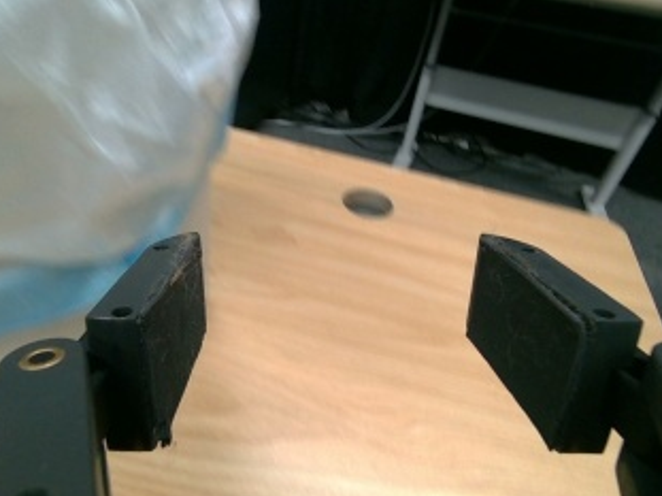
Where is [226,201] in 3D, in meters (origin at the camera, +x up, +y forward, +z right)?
(0.043, 0.424, -0.097)

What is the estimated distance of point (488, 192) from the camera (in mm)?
496

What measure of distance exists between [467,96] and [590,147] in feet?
2.003

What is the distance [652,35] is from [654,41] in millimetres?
21

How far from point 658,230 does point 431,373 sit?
6.145 feet

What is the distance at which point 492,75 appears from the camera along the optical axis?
5.673 feet

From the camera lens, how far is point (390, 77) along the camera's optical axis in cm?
186.9

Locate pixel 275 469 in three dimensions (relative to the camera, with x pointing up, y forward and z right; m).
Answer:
(-0.117, 0.241, -0.029)

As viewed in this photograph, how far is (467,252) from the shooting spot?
0.412 metres

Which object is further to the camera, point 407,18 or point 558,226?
point 407,18

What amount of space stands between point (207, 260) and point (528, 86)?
5.511 feet

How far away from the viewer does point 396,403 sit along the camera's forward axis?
28.3cm

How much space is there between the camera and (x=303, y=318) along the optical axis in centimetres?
32.6

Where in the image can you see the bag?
(9, 156)

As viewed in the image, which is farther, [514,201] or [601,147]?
[601,147]

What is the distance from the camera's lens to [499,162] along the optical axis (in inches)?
78.49

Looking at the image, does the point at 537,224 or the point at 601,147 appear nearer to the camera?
the point at 537,224

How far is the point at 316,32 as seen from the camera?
1866mm
